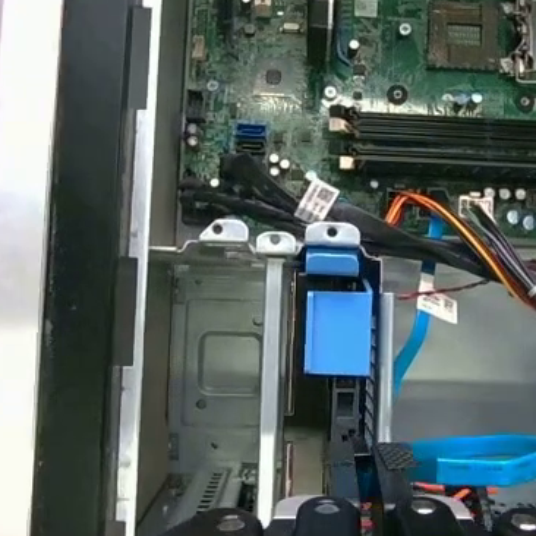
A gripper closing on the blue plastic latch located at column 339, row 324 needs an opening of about 2.1 centimetres.
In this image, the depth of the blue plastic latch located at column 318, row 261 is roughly 18.0 centimetres.
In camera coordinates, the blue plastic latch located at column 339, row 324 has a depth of 18.3 centimetres.
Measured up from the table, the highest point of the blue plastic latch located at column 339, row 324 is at 15.8 centimetres.
